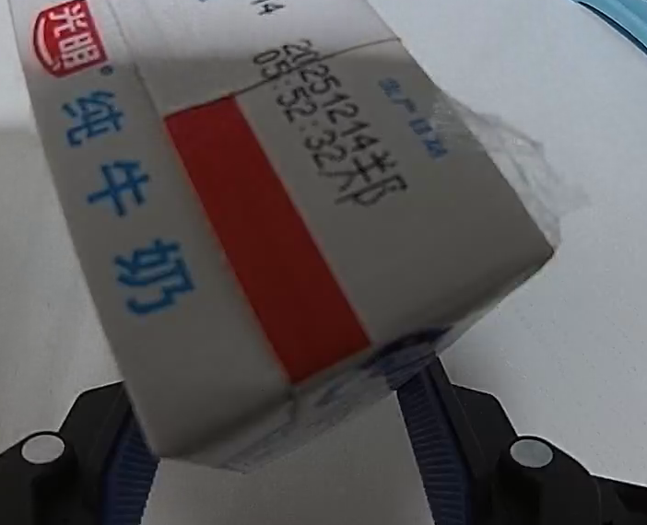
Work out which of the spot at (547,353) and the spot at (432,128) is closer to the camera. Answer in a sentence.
Between the spot at (547,353) and the spot at (432,128), the one more in the foreground is the spot at (432,128).
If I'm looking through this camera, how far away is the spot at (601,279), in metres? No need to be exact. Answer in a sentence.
The camera is separated from the spot at (601,279) by 0.25 m.
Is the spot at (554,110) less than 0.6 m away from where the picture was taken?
Yes
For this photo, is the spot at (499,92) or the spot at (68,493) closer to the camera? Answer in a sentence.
Of the spot at (68,493) and the spot at (499,92), the one nearer the lens is the spot at (68,493).
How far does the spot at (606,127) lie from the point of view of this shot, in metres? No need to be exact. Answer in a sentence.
The z-distance from the camera to the spot at (606,127) is 0.29 m.
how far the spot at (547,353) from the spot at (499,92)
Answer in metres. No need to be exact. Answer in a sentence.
The direct distance between the spot at (547,353) and the spot at (499,92) works out to 0.15 m.
